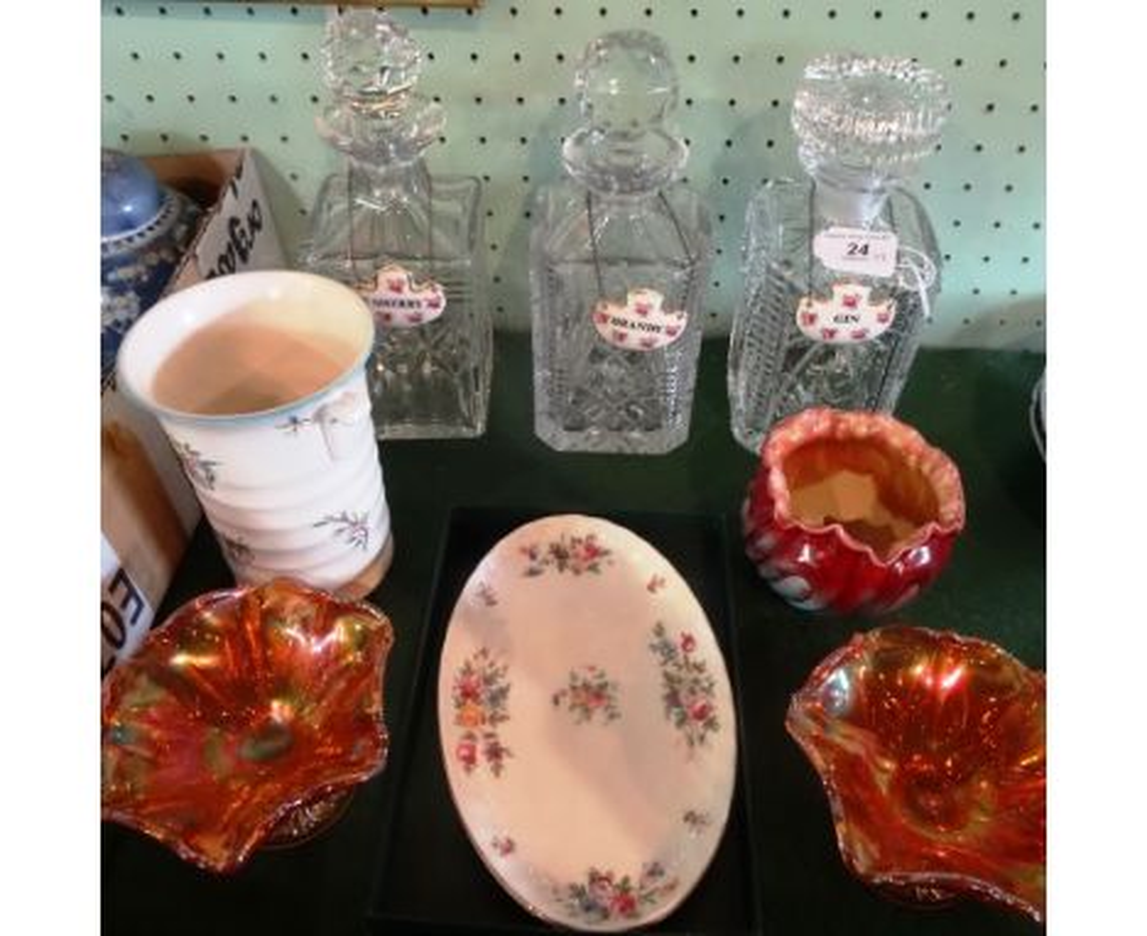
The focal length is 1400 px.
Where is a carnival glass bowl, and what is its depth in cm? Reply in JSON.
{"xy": [932, 765], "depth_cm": 66.2}
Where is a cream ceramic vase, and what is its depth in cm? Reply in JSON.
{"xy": [283, 447], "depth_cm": 62.9}
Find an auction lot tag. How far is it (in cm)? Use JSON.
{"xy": [859, 251], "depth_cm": 71.2}
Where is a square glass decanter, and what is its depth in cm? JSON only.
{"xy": [403, 236], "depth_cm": 75.2}
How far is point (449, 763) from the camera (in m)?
0.656
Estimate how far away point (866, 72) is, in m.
0.703
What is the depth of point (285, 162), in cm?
79.5
